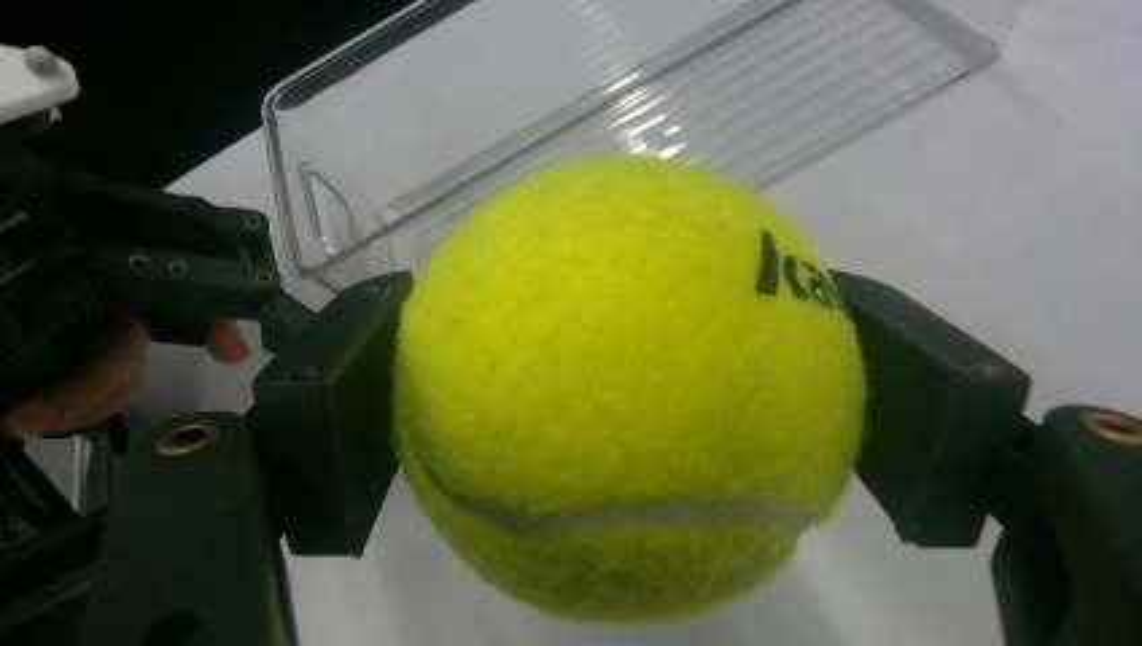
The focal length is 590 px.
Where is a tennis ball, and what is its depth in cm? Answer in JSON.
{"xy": [628, 397], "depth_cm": 6.3}
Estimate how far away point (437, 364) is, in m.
0.071
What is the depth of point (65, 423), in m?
0.195
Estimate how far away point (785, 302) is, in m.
0.070
